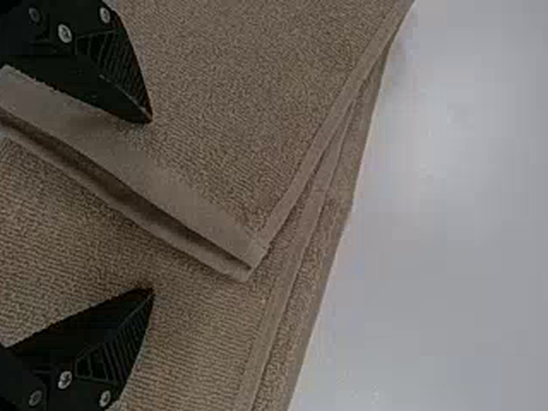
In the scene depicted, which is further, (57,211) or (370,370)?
(370,370)

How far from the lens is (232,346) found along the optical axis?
0.626 feet

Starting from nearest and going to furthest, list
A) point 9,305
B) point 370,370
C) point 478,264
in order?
point 9,305, point 370,370, point 478,264

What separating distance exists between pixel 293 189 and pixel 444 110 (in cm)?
15.1

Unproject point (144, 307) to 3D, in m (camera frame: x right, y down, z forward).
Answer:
(-0.058, 0.046, 0.171)

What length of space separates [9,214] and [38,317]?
0.154 ft

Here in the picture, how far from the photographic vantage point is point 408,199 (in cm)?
24.9

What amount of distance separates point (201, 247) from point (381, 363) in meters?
0.129

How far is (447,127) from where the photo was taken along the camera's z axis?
0.895 ft

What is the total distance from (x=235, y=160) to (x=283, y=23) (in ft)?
0.309

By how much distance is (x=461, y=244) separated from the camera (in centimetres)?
25.5

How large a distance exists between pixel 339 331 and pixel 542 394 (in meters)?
0.163

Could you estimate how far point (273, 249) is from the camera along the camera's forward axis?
0.203 meters

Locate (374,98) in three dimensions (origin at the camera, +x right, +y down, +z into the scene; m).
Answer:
(0.067, -0.072, 0.245)

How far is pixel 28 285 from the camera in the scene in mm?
168

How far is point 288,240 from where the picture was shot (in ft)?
0.680

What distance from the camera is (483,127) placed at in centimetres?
28.4

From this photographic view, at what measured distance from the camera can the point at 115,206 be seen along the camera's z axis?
0.592 ft

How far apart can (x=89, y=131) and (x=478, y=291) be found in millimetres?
257

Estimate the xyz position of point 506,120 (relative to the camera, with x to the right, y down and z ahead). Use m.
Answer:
(0.190, -0.069, 0.292)

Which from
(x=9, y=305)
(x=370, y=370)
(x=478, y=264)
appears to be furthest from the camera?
(x=478, y=264)

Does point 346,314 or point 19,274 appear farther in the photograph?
point 346,314

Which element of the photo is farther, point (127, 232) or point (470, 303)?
point (470, 303)
